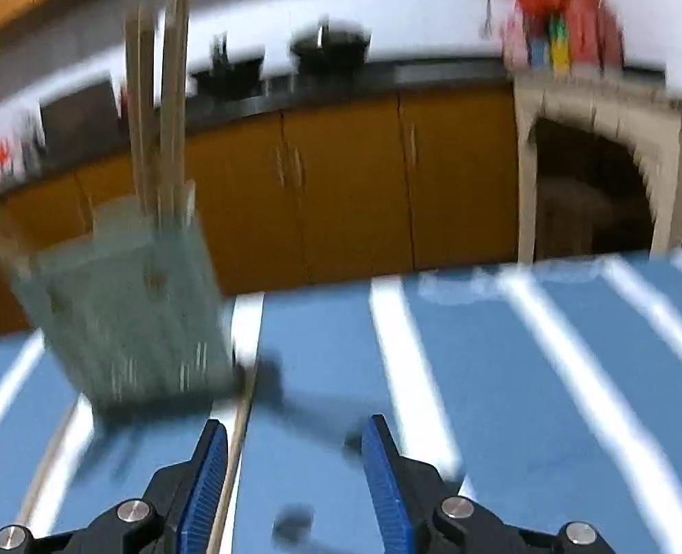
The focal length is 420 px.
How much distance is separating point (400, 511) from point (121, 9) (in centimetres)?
217.9

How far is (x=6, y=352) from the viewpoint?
40.0 cm

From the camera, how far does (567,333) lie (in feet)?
1.067

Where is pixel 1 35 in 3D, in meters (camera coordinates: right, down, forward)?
(-1.486, -1.187, 1.228)

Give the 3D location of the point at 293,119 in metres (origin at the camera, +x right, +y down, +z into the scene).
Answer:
(-0.142, -0.511, 1.297)

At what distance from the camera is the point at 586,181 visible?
47.88 inches

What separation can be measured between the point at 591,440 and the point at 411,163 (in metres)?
1.263

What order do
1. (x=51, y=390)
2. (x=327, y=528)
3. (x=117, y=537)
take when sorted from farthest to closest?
(x=51, y=390) → (x=327, y=528) → (x=117, y=537)

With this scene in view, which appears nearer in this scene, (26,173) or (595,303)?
(595,303)

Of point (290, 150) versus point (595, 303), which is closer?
point (595, 303)

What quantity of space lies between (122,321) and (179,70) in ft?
0.527

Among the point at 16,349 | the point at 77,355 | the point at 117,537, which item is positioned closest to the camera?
the point at 117,537

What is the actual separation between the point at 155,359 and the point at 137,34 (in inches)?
8.08

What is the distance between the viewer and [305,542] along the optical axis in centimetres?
19.5

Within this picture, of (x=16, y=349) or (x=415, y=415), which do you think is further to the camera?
(x=16, y=349)

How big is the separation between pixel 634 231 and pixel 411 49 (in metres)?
1.221

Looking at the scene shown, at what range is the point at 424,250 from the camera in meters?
1.557

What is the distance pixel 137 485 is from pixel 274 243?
1.295 m

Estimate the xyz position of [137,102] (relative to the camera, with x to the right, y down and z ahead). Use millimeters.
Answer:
(-89, -82, 166)

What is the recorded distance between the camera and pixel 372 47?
5.574ft

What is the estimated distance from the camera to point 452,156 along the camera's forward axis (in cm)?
138.5

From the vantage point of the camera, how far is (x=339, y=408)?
286 millimetres

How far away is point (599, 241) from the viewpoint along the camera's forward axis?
1063 mm
